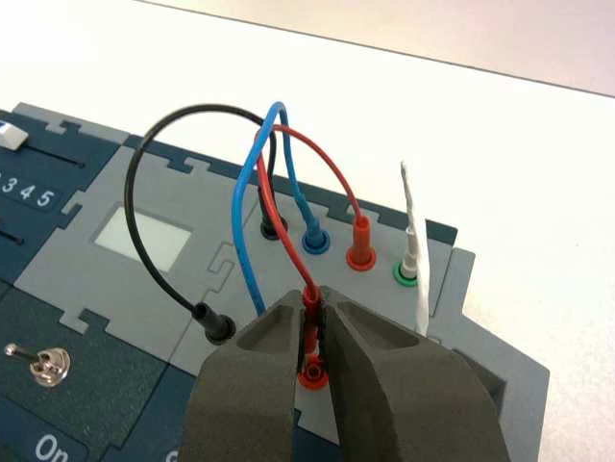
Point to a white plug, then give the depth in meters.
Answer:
[408,261], 0.191 meters

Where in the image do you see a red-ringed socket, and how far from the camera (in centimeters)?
(311, 378), 17.1 centimeters

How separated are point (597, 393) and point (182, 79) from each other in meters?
0.387

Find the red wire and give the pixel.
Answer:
[337, 171]

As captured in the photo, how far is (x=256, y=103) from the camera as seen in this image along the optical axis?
13.79 inches

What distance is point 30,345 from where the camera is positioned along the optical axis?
190 millimetres

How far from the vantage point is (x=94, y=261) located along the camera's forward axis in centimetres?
21.1

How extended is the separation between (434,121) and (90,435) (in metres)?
0.307

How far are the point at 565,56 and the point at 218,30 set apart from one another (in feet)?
1.002

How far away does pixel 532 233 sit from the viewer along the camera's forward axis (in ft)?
0.924

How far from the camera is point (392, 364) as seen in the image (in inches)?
3.24

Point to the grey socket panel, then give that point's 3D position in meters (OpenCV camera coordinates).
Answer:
(142, 306), at (-0.081, 0.037, 0.196)

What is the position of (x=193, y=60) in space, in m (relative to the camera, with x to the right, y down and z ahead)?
(-0.110, -0.164, 0.386)

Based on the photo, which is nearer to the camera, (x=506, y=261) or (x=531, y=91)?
(x=506, y=261)

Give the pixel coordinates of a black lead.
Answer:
(130, 193)

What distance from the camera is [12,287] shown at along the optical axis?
0.682 feet

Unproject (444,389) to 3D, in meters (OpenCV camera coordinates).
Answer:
(0.024, 0.028, 0.074)

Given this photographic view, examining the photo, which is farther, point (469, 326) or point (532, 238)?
point (532, 238)

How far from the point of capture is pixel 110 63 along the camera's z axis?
0.395 metres

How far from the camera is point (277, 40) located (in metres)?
0.390

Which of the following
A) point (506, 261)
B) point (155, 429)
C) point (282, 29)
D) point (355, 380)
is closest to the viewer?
point (355, 380)

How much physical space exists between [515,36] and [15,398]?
1.302 ft

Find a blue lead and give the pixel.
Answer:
(237, 204)
